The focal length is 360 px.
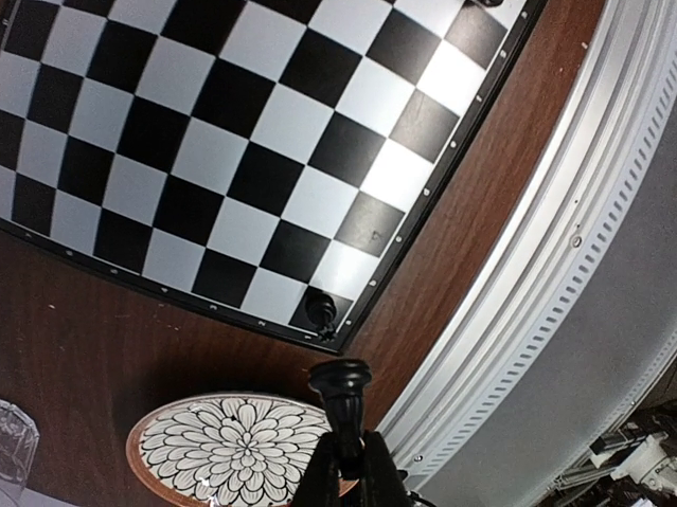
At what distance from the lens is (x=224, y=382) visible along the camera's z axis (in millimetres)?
250

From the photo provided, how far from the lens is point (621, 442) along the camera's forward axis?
47.2 cm

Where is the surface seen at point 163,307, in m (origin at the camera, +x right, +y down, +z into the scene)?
(-0.115, 0.035, 0.214)

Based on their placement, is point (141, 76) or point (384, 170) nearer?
point (141, 76)

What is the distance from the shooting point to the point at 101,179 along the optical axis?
0.16m

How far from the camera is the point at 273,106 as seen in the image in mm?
162

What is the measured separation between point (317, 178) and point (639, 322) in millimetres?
436

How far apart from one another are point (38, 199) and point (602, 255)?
0.43 m

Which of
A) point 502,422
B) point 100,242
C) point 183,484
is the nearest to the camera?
point 100,242

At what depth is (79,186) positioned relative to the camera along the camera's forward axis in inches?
6.17

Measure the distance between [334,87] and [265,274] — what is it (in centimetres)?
10.8

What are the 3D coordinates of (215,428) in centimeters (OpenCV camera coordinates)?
(-10.2, 14.3, 25.8)

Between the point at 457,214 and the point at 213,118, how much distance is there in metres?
0.16

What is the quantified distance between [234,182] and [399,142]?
0.289 ft

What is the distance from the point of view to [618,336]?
0.33m

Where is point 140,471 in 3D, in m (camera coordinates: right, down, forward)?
(-0.171, 0.185, 0.234)

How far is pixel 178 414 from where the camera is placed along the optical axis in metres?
0.24

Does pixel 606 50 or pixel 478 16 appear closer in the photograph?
pixel 478 16

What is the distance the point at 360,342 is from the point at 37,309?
9.69 inches

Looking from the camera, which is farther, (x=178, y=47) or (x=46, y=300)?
(x=46, y=300)

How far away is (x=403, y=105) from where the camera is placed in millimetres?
172

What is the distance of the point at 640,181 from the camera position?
0.24m

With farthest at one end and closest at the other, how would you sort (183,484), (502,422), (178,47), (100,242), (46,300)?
(502,422) → (183,484) → (46,300) → (100,242) → (178,47)
